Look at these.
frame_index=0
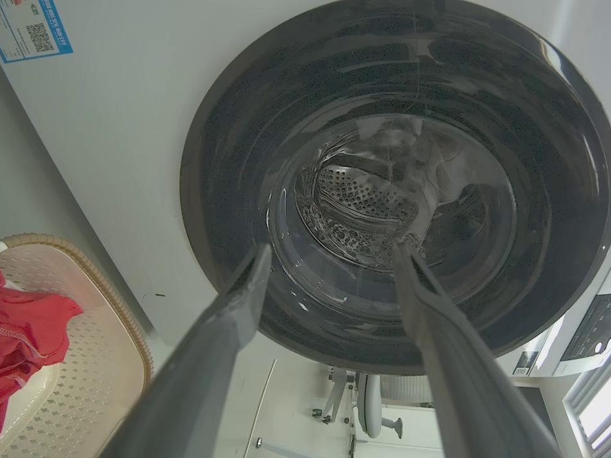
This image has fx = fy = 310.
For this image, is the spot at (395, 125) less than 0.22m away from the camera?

No

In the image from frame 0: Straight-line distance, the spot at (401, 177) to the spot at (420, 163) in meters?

0.032

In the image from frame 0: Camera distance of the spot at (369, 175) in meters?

0.396

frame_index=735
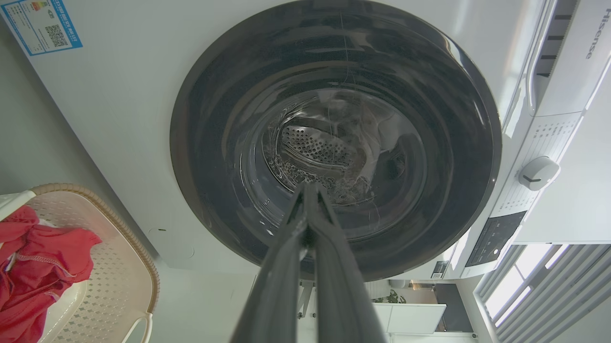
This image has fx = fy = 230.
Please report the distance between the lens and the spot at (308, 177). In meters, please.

0.459

